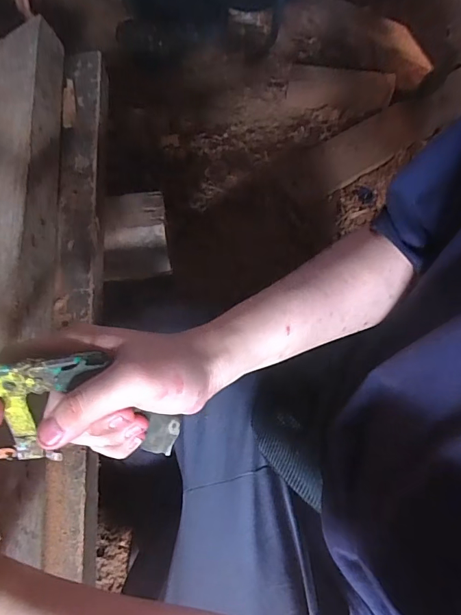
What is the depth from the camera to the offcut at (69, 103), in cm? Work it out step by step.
Edges: (69, 78), (68, 128)
Real span parallel to the image plane ≈ 7.3 cm
Span in the image = √((69 − 68)² + (128 − 78)²) = 50 px
Focal length ≈ 430 px
Distance from the camera = focal length × real span / span in the image = 430 × 7.3 / 50 = 62.8 cm
